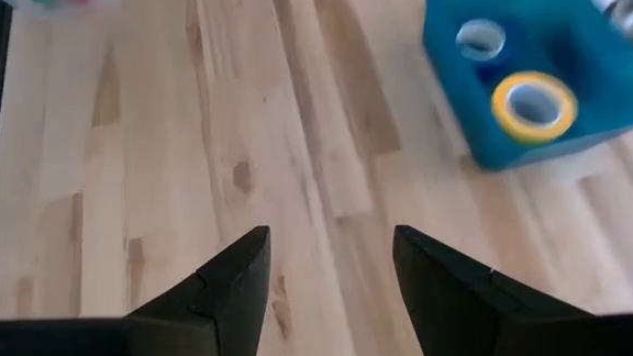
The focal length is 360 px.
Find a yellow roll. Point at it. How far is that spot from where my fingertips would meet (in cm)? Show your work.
Where the fingertips would meet: pixel (339, 241), depth ≈ 10.9 cm
Yellow roll: pixel (534, 101), depth ≈ 29.7 cm
Forward = object depth − fingertip depth = 29.7 − 10.9 = 18.8 cm
Right of the fingertips ≈ 18.2 cm
Down from the fingertips ≈ -8.5 cm
Total distance = √(forward² + right² + down²) = √(18.8² + 18.2² + (-8.5)²) = 27.5 cm
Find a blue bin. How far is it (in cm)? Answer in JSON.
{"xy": [568, 45], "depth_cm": 33.4}
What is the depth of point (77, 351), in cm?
3.7
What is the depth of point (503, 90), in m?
0.291
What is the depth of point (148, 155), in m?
0.352
